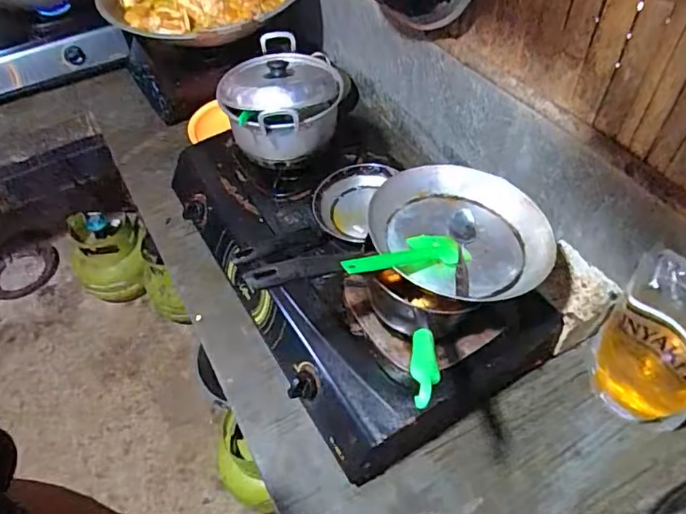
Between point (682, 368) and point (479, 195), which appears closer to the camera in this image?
point (682, 368)

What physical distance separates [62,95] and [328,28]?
2.032 ft

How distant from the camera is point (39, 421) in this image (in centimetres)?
143.5

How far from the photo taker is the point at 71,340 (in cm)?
157.9

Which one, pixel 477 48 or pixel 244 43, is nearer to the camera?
pixel 477 48

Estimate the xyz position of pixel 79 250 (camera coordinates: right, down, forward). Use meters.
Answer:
(-0.739, -0.020, 1.506)

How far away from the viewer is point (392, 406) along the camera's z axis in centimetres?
71.8

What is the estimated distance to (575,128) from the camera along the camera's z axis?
2.513 ft

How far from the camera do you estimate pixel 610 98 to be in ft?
2.269

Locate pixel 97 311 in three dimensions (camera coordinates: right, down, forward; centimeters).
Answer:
(-73.5, 16.3, 161.4)

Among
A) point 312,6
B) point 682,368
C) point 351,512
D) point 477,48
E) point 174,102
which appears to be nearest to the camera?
point 682,368

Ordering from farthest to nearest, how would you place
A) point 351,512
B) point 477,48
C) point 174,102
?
point 174,102 → point 477,48 → point 351,512

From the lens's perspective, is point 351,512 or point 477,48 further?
point 477,48

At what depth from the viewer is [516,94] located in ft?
2.758

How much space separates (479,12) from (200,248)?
0.635 m

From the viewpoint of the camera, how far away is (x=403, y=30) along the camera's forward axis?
96.4cm

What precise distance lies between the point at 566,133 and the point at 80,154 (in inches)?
60.87

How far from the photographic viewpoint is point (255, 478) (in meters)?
1.192

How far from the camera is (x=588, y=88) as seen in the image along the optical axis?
0.714m

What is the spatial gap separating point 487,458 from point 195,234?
0.637 m

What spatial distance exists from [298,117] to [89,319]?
3.656 ft

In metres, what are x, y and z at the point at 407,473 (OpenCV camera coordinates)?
(0.090, 0.304, 0.777)

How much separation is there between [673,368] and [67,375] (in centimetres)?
146.4
